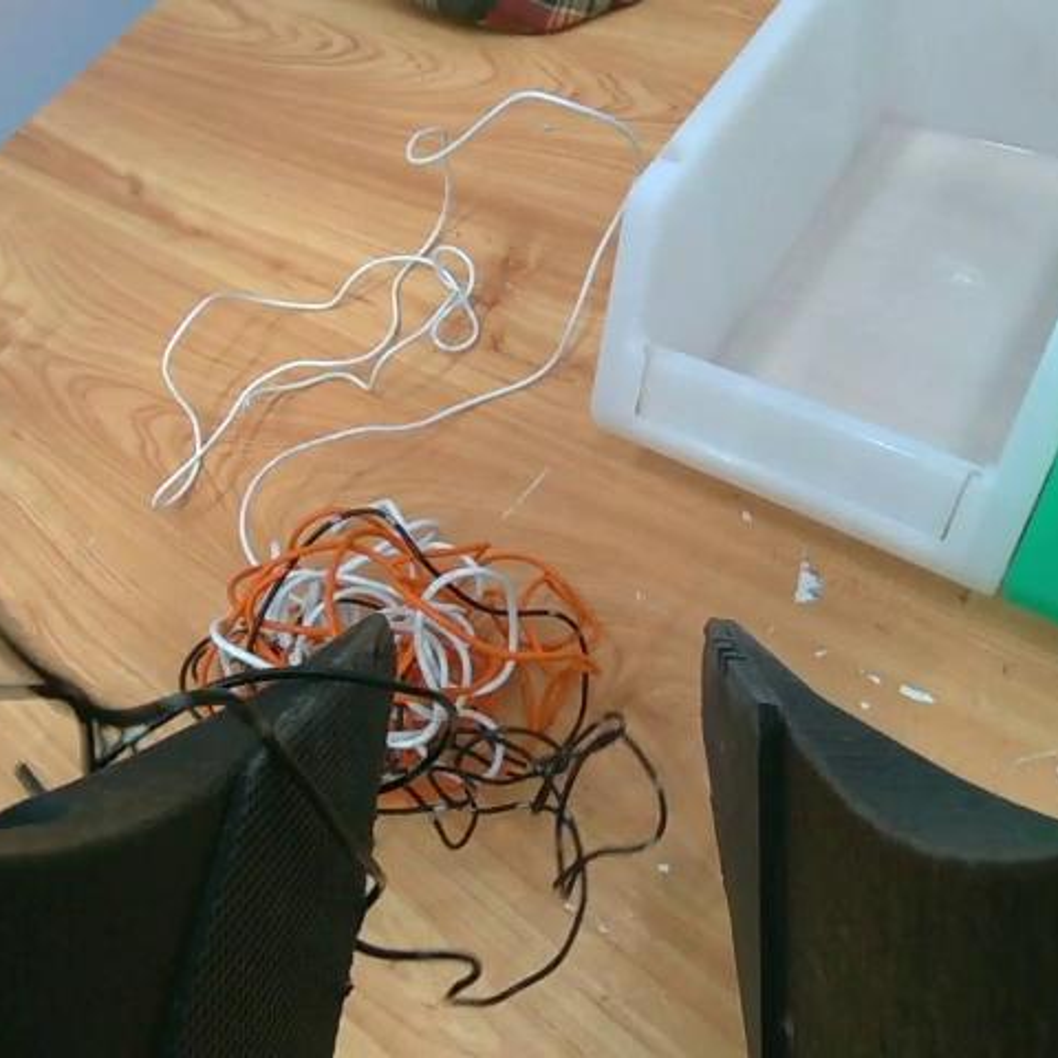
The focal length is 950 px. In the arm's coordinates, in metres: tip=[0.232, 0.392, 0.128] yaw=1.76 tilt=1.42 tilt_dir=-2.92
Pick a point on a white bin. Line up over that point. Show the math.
White bin: pixel (904, 197)
Where the gripper would land: (673, 826)
Offset right in the picture ≈ 0.091 m
Offset up in the picture ≈ 0.204 m
Picture right, in the arm's axes = (cos(yaw), sin(yaw)) = (cos(1.76), sin(1.76)) = (-0.188, 0.982)
Picture up, in the arm's axes = (-sin(yaw), cos(yaw)) = (-0.982, -0.188)
Move = offset right · picture right + offset up · picture up = 0.091 · (-0.188, 0.982) + 0.204 · (-0.982, -0.188) = (-0.217, 0.051) m
New position = tip + move = (0.232, 0.392) + (-0.217, 0.051) = (0.015, 0.443) m
Distance to move = √((-0.217)² + 0.051²) = 0.223 m
Already lined up (within 0.02 m)? 0.223 ≥ 0.02, so no
